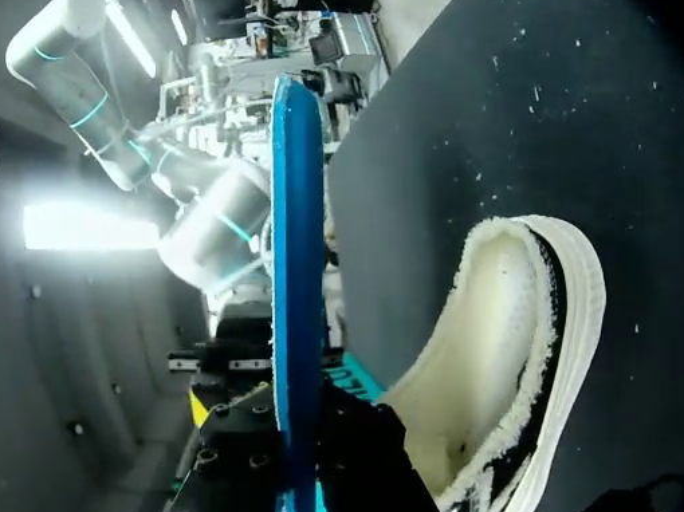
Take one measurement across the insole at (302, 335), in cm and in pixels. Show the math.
Actual size: about 1.4 cm
Edges: (273, 335), (324, 335)
Size in the image = 324 - 273 = 51 px
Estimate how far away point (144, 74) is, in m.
3.122
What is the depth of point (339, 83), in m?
1.779
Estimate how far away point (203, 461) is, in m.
0.064
